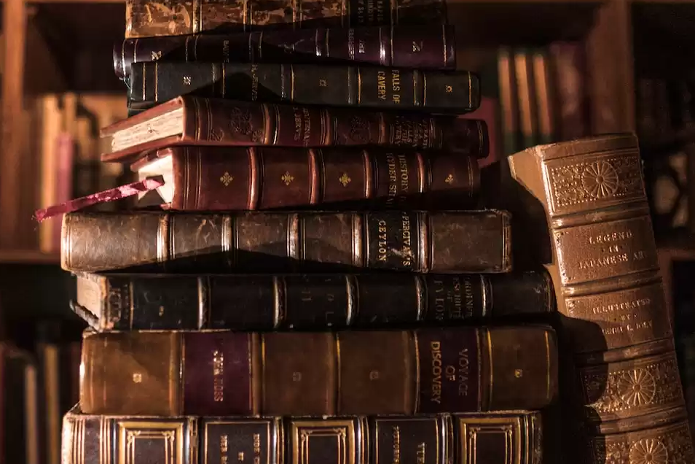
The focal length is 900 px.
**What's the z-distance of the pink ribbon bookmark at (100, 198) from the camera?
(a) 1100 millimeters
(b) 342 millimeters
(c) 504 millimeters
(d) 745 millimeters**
c

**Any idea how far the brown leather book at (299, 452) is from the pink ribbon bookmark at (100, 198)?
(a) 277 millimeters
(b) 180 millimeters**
b

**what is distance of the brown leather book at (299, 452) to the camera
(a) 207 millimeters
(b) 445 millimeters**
b

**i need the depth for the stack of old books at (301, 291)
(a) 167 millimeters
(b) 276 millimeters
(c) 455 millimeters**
c

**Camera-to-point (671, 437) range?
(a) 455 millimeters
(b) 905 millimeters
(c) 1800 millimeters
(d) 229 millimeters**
a

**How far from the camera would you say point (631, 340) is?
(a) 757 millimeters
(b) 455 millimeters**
b

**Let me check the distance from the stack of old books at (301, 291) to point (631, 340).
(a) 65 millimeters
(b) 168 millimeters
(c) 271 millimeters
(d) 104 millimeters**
b

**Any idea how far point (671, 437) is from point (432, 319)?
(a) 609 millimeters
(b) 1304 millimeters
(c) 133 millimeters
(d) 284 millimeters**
c

